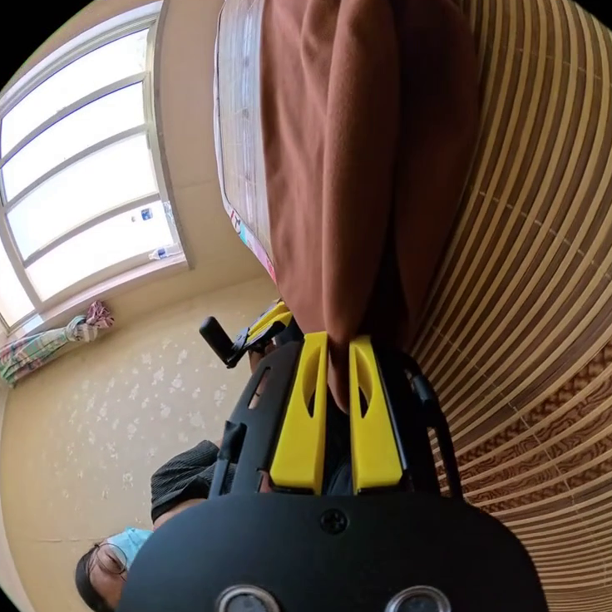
Can you tell how far pixel column 155, row 304 is from the camera (meters)? A rough figure will do.
1.7 m.

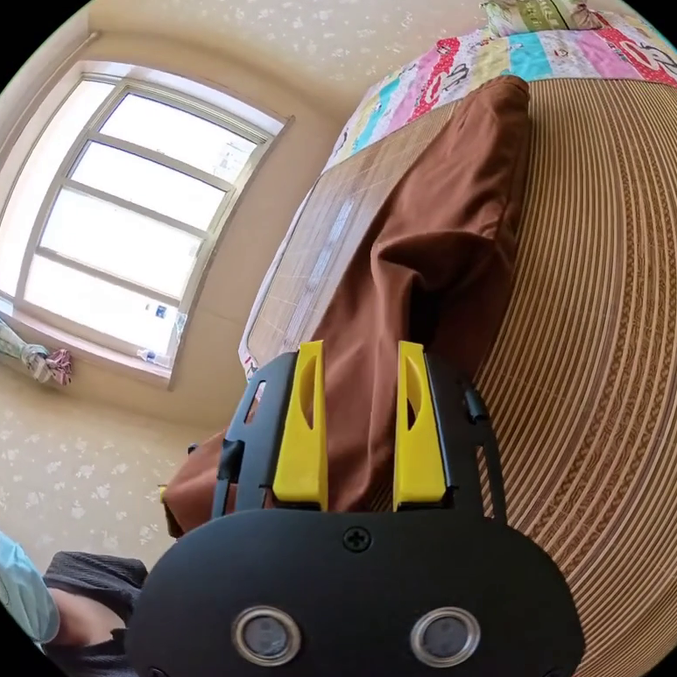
Can you tell how far pixel column 530, row 369 is from the camera (meters)? A rough figure will do.
0.2 m.

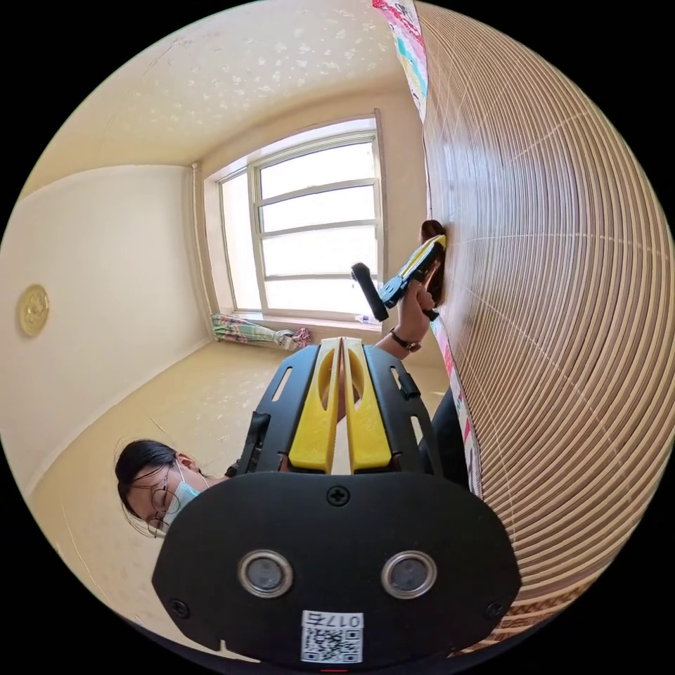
Can you tell how far pixel column 164, row 382 is from the camera (meters)? A rough figure will do.
1.7 m.

